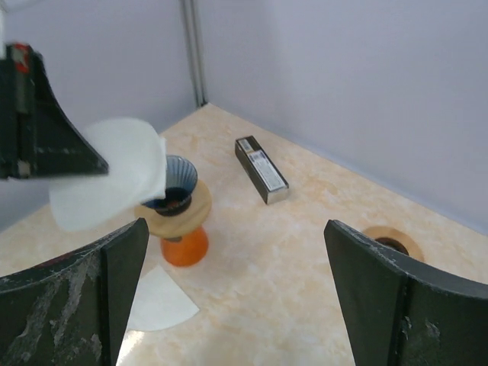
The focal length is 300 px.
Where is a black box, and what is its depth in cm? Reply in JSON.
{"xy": [270, 183], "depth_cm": 63.0}
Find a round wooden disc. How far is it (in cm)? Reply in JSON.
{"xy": [178, 225], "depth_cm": 43.7}
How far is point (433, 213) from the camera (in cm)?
62.1
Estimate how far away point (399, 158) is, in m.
0.626
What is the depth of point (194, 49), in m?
0.817
